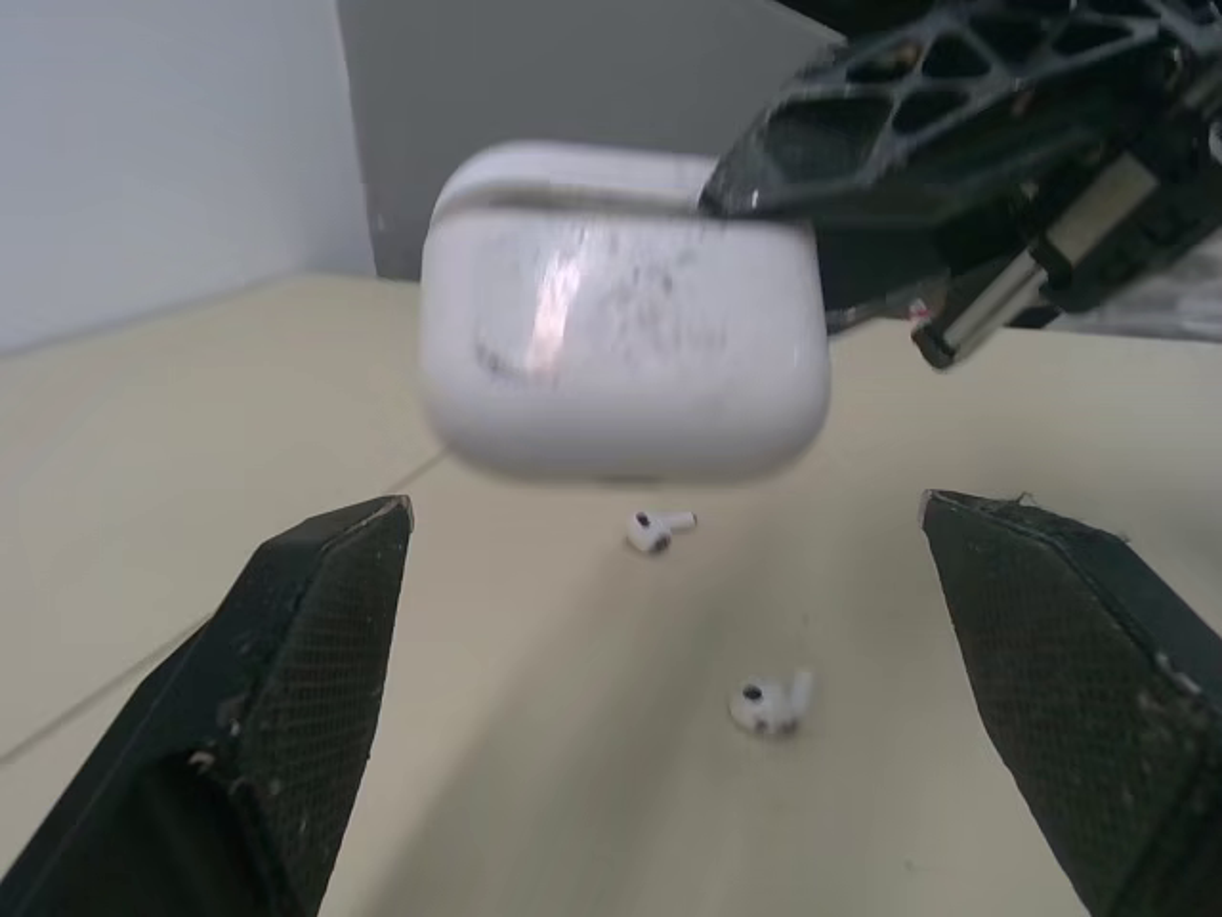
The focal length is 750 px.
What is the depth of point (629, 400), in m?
0.081
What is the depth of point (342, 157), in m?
0.826
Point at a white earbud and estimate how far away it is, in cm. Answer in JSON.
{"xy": [770, 707], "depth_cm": 20.4}
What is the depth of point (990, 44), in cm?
9.4
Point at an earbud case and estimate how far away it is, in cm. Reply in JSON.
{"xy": [613, 333], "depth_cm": 8.3}
